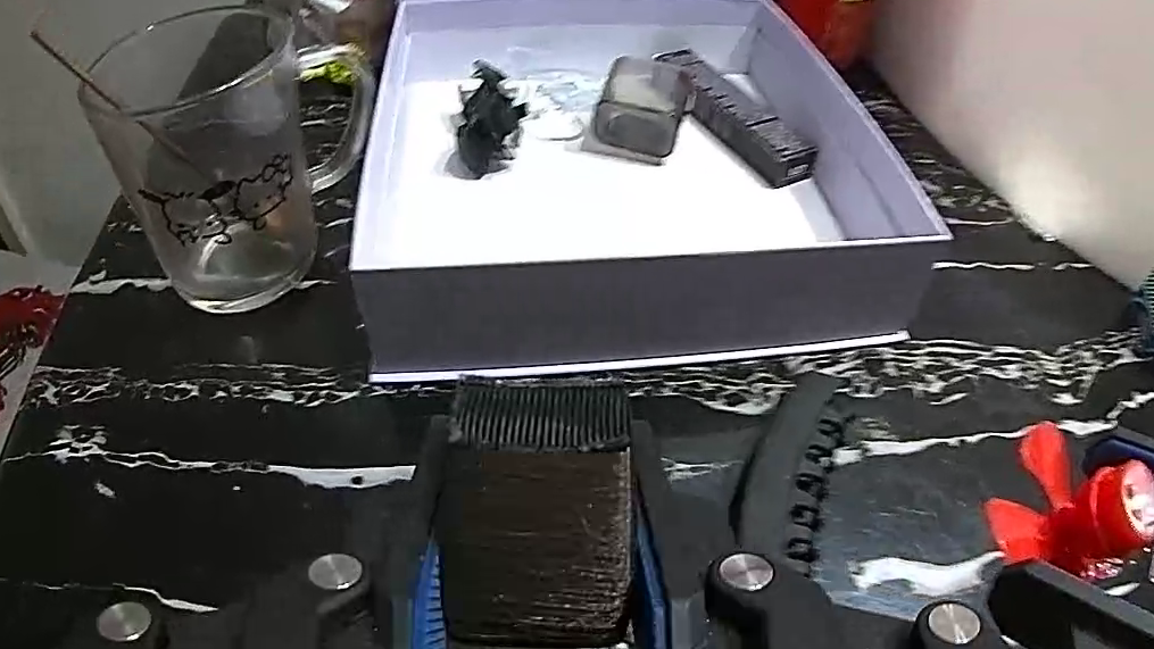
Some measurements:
Input: If the dark bar at pixel [753, 126] is dragged toward the black clip at pixel [483, 126], which side of the dark bar at pixel [753, 126] trails, right or left?
Output: Right
Input: To push the dark bar at pixel [753, 126] toward the black clip at pixel [483, 126], which side of the dark bar at pixel [753, 126] does my hand go on, right or left, from the camera's view?
Output: Right
